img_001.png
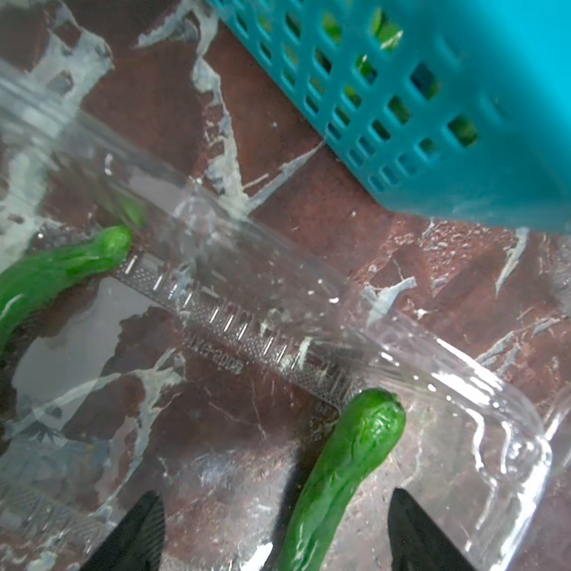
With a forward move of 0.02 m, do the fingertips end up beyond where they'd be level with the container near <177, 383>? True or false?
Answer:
False.
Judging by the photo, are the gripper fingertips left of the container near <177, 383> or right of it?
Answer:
Right.
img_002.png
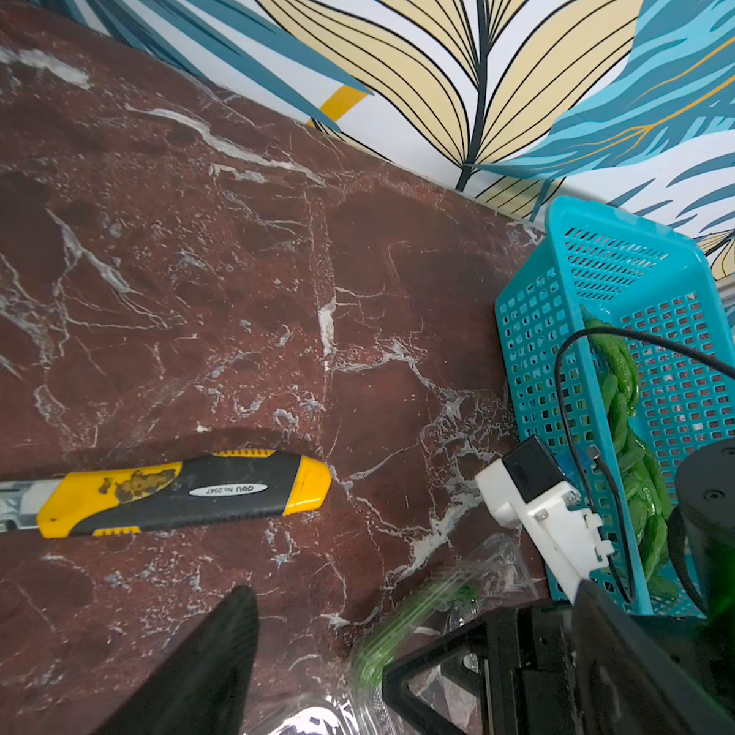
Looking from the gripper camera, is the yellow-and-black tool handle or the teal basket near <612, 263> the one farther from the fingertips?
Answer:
The teal basket.
